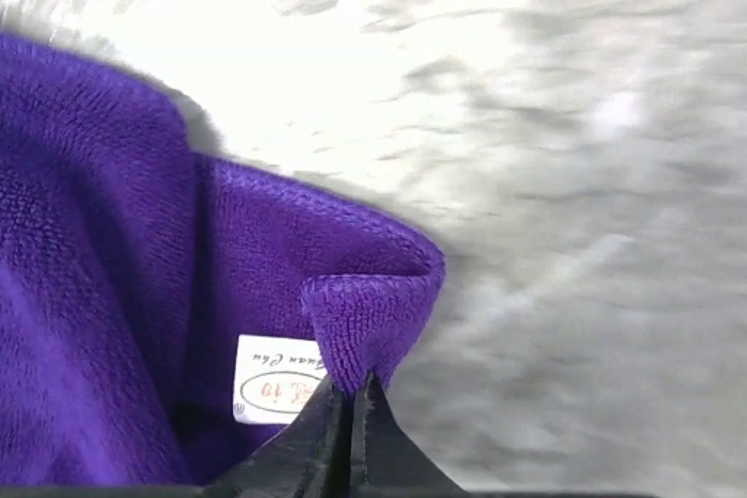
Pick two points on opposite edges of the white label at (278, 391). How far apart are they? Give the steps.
True size ≈ 2.4 cm
Edges: (276, 425), (282, 337)
Size in the image = √((282 − 276)² + (425 − 337)²) = 88 px
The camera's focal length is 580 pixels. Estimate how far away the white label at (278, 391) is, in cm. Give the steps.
Distance from the camera = focal length × true size / size in the image = 580 × 2.4 / 88 = 15.8 cm
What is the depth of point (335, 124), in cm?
14.2
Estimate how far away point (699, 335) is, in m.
0.15
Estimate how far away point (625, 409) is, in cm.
15.6
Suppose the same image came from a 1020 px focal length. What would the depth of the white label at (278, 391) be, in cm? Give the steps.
Distance from the camera = focal length × true size / size in the image = 1020 × 2.4 / 88 = 27.8 cm
